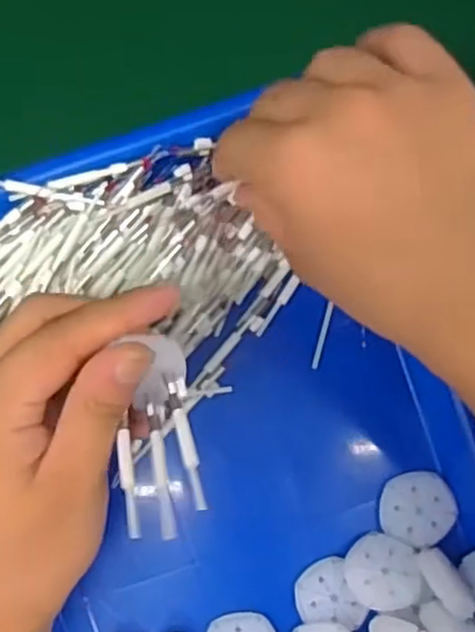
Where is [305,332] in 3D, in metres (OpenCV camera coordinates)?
(0.035, 0.010, 0.377)

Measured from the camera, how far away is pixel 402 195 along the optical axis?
0.881ft

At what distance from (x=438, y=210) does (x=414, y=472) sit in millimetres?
152

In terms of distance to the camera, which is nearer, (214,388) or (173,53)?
(214,388)

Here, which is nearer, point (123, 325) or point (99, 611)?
point (123, 325)

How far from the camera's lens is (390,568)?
0.347 m

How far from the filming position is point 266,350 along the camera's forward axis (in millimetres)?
376

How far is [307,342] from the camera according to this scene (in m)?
0.377

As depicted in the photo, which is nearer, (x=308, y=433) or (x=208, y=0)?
(x=308, y=433)

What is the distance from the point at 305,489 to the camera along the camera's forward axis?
0.371 metres

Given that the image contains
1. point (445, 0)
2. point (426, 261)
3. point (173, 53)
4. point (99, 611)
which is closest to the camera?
point (426, 261)

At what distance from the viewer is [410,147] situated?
10.80 inches

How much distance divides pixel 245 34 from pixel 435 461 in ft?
1.987

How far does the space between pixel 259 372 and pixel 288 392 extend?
0.019 m

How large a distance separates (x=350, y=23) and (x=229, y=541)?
2.023ft

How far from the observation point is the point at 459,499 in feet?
1.194

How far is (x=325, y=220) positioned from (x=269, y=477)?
153 mm

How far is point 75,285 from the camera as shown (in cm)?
35.6

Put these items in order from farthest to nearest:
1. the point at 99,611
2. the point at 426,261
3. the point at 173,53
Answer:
1. the point at 173,53
2. the point at 99,611
3. the point at 426,261

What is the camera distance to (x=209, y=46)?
0.841 metres

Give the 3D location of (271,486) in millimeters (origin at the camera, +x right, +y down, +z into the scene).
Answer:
(18, 91, 371)

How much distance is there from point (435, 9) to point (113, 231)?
1.804 ft

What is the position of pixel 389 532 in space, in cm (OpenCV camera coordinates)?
(7.8, 11.1, 35.9)
